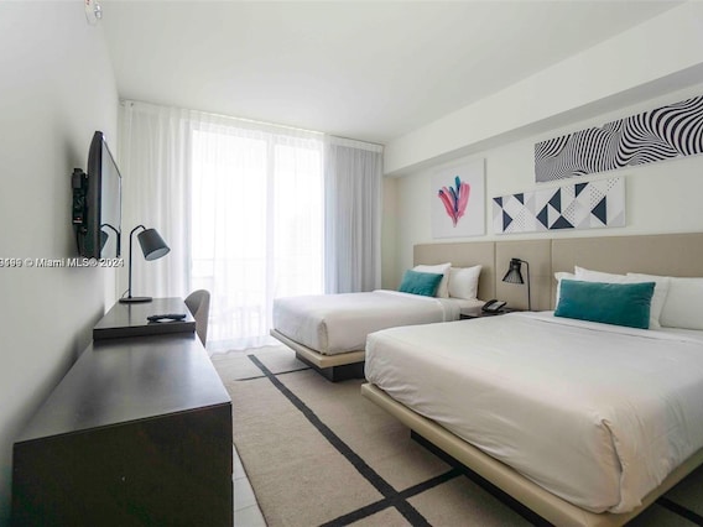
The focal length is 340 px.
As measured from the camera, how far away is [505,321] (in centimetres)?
260

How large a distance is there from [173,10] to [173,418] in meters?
2.66

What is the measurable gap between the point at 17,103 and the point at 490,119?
141 inches

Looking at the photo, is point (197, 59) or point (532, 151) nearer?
point (197, 59)

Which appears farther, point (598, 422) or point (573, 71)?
point (573, 71)

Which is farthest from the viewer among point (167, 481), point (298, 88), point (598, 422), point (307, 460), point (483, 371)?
point (298, 88)

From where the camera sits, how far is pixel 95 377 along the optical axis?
1.18 meters

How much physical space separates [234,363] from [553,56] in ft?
13.5

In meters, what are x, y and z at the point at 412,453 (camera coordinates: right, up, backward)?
(0.35, -1.08, -1.95)

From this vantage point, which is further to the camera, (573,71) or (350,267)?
(350,267)

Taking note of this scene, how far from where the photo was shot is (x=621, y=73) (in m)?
2.48

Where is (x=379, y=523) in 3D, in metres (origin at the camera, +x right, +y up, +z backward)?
(0.12, -1.08, -1.43)

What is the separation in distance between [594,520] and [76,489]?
4.67 ft

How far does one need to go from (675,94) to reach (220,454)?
11.8ft

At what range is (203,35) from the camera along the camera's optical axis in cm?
261

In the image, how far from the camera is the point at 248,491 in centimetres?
168

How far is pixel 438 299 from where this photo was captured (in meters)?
3.68

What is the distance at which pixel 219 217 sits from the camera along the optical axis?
4.16m

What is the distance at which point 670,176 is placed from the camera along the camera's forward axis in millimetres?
2520

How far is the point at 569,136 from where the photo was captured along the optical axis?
311cm

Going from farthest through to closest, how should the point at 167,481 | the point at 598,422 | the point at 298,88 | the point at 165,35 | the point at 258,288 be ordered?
the point at 258,288 → the point at 298,88 → the point at 165,35 → the point at 598,422 → the point at 167,481

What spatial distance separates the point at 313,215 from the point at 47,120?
348 centimetres

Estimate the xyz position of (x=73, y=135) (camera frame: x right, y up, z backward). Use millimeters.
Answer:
(-1360, 629, -1731)
